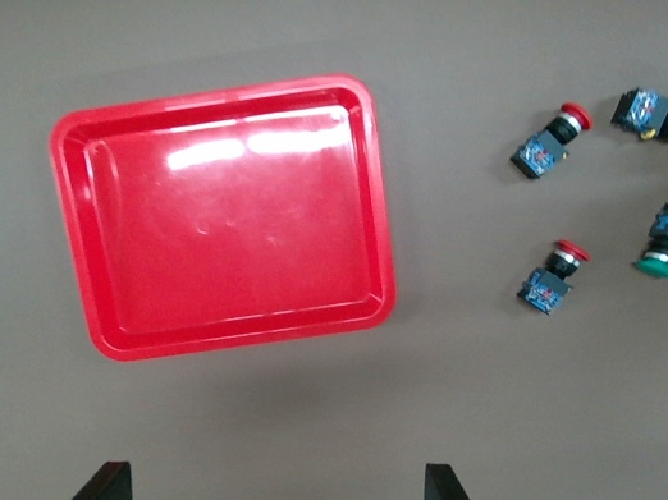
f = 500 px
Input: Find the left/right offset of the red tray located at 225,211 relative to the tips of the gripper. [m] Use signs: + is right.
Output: -0.083
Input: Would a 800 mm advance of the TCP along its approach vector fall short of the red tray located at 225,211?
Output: No
